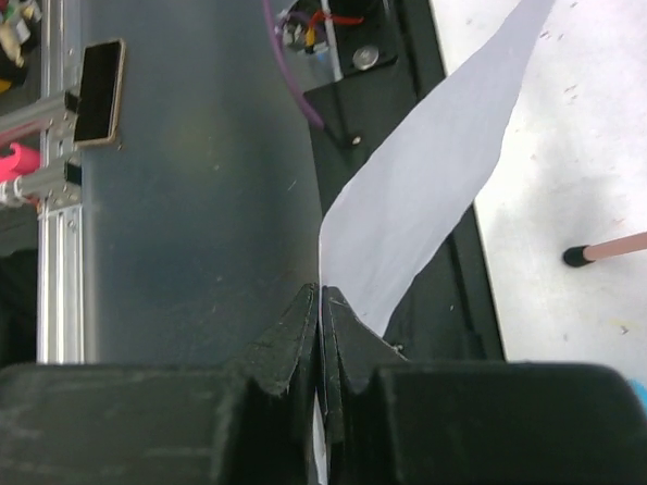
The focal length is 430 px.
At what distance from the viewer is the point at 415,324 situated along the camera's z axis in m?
0.452

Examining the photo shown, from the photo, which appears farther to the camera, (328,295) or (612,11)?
(612,11)

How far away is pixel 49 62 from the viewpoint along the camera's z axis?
729 millimetres

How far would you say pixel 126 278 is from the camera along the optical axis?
0.594 metres

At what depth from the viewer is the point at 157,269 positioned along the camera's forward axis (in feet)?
1.899

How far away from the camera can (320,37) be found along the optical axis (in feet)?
1.783

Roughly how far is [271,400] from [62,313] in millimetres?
683

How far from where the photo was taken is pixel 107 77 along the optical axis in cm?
65.8

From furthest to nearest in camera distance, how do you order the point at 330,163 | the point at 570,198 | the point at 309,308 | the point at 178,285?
the point at 178,285, the point at 330,163, the point at 570,198, the point at 309,308

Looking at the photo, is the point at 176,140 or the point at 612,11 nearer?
the point at 612,11

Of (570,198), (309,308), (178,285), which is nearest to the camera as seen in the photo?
(309,308)

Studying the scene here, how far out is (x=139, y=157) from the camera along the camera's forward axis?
0.622 meters

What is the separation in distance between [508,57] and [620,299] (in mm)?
323

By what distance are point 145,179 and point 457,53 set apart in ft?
1.467

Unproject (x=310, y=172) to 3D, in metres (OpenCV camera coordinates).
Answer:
(-0.016, -0.086, 0.523)

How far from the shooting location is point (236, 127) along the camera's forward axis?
572 millimetres

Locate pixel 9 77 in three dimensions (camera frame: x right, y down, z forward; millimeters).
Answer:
(-1644, -862, 2221)

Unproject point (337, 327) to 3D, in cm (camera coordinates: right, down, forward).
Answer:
(0.3, 2.0, 10.0)

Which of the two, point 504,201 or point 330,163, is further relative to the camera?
point 330,163

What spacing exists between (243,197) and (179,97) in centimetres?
19.6

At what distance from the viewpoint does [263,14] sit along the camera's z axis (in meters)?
0.587

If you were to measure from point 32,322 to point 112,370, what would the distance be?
32.05 inches

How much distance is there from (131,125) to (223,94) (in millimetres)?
161
